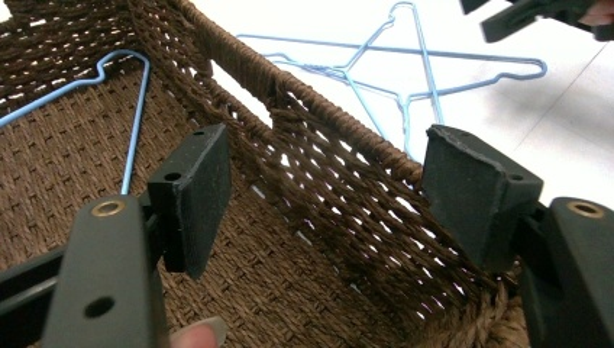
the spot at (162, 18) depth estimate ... 0.246 metres
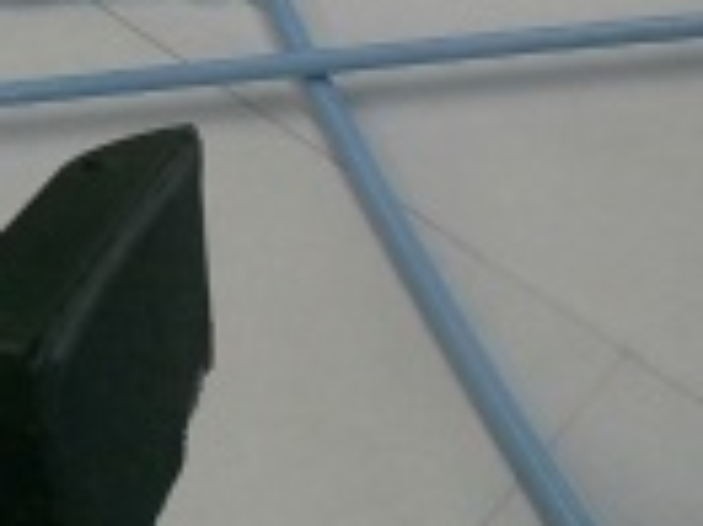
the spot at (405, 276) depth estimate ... 0.184 metres
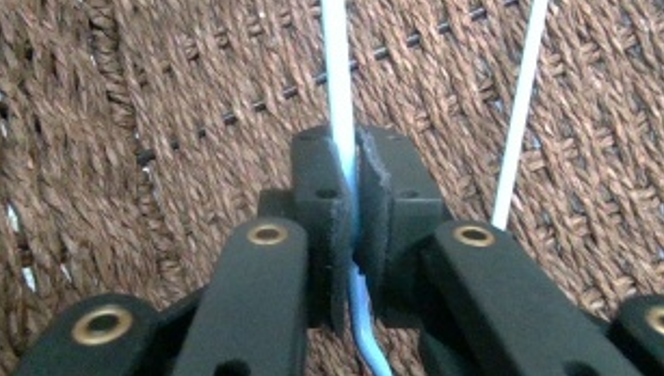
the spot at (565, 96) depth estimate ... 0.158 metres
